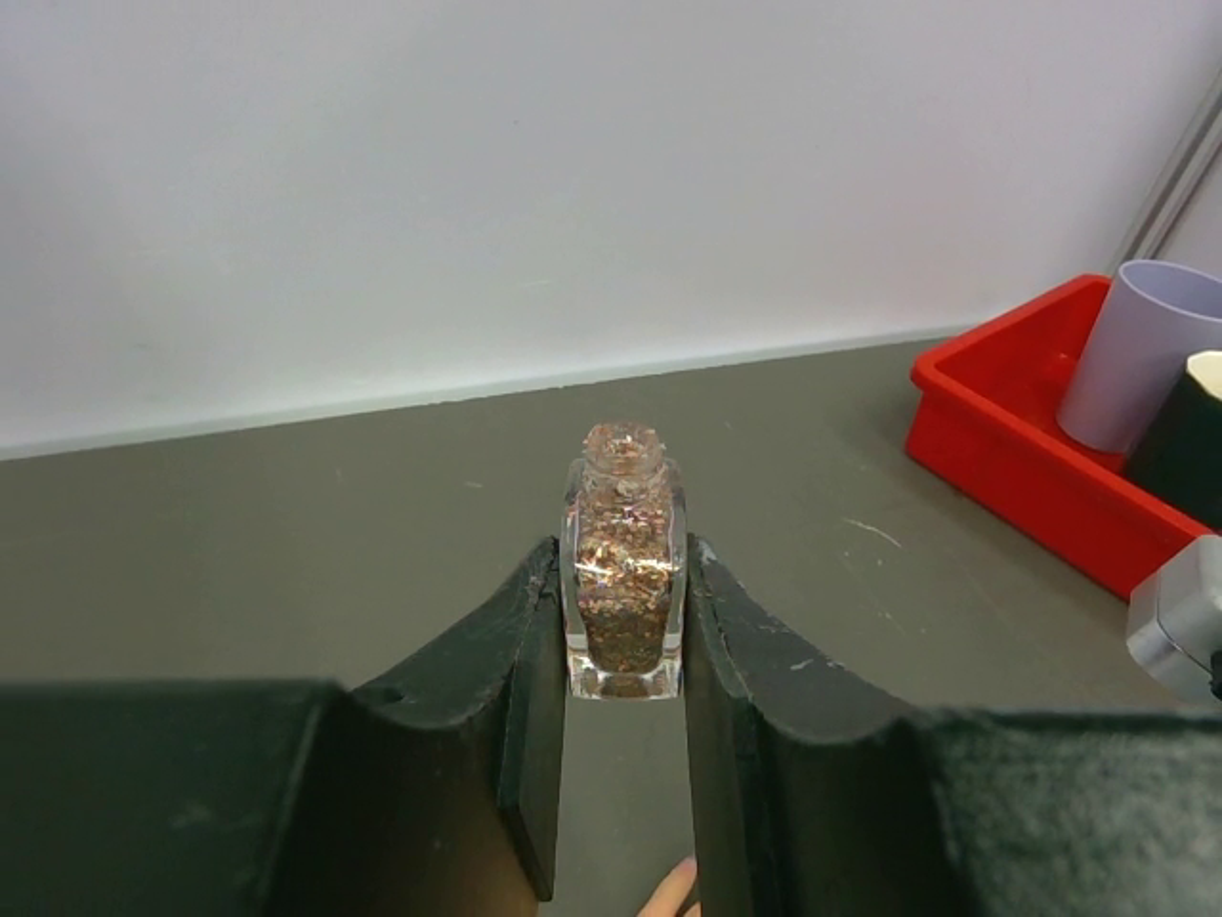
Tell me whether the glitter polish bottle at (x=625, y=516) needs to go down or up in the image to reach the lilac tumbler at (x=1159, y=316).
up
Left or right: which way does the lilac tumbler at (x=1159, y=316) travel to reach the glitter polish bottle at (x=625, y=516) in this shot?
left
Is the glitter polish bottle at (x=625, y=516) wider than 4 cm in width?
no
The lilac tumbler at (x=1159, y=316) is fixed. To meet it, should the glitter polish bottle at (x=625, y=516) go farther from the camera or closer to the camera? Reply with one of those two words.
farther
